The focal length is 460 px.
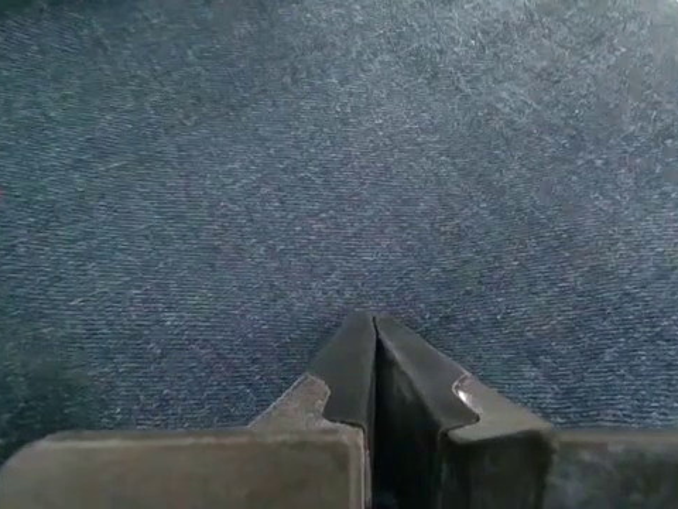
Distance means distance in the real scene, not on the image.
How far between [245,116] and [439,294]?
0.253ft

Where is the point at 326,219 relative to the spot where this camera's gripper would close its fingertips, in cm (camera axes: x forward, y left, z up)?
(1.8, 1.1, 3.0)

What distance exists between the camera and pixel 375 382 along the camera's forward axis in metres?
0.09

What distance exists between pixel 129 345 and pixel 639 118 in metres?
0.16

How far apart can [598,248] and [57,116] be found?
0.16m

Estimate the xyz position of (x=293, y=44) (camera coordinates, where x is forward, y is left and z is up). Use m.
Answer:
(0.148, 0.015, 0.068)

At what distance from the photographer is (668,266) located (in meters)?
0.13

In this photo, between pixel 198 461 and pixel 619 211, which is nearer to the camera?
pixel 198 461

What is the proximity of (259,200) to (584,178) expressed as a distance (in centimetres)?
9.5

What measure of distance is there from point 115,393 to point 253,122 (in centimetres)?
8.4

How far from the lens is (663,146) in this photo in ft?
0.46

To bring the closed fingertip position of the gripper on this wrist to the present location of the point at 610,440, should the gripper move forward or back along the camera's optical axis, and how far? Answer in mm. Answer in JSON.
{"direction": "back", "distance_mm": 74}

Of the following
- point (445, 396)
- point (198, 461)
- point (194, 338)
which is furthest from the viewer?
point (194, 338)

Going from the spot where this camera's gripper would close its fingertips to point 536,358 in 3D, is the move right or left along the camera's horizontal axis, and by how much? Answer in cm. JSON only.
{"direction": "right", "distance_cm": 4.3}

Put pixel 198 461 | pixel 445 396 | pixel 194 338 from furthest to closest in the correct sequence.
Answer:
pixel 194 338, pixel 445 396, pixel 198 461

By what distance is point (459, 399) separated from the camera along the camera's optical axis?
6.6 centimetres

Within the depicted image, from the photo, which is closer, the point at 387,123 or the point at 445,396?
the point at 445,396

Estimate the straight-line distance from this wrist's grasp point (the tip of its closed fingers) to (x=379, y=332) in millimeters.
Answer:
15

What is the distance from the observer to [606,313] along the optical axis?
12.3cm

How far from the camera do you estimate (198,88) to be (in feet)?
0.46

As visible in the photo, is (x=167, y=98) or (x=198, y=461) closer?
(x=198, y=461)

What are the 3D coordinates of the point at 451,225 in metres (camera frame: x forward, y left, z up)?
(0.128, -0.031, 0.008)

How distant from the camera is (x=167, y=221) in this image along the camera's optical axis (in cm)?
12.6

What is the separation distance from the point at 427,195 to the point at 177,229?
0.07m

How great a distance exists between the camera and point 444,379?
73 millimetres

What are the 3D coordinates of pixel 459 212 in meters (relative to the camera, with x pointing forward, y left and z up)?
(0.130, -0.034, 0.012)

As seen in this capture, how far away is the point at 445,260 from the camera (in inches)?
4.91
